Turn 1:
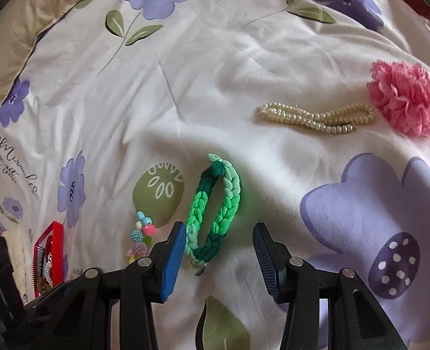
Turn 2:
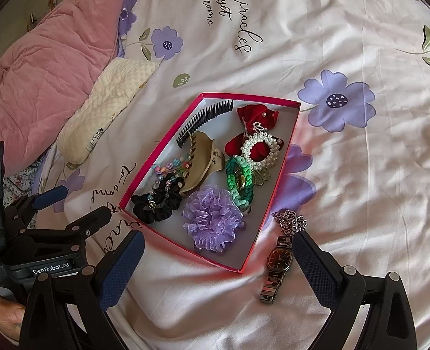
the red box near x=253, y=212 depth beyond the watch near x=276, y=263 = 37 mm
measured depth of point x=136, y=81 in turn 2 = 529 mm
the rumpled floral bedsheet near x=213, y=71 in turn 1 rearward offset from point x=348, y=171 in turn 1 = 132 mm
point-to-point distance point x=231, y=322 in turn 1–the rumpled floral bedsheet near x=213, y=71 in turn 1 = 285 mm
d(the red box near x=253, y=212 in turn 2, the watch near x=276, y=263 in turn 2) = 70 mm
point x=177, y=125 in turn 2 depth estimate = 345 mm
